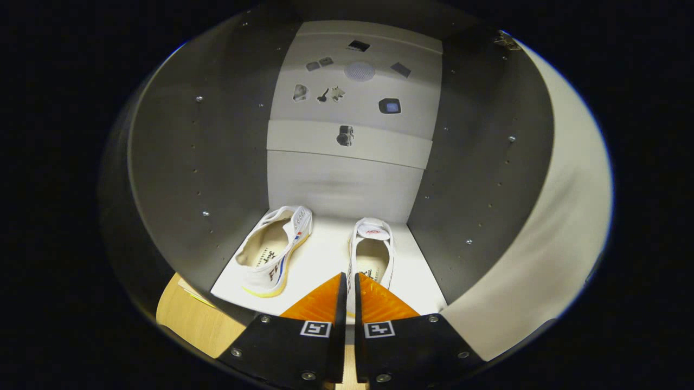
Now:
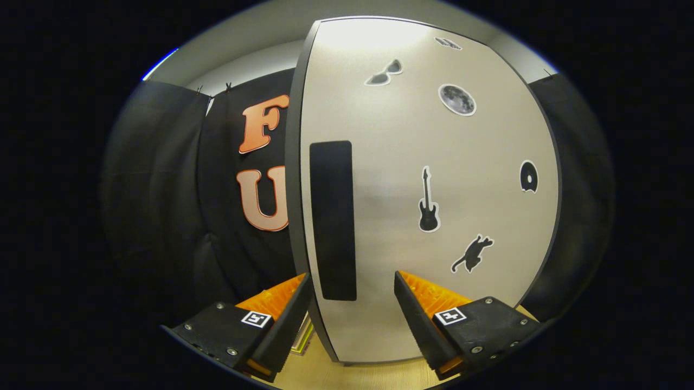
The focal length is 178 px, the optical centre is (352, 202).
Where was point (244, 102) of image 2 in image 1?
out of view
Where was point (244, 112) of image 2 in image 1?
out of view
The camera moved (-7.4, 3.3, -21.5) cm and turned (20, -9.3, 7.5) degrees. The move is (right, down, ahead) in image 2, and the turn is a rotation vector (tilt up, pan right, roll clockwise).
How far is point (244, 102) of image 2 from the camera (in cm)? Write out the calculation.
In image 1: out of view, so can't triangulate
Depth by eye ≈ 59.6 cm
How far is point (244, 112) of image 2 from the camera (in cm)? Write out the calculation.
In image 1: out of view, so can't triangulate
Depth by eye ≈ 60.2 cm
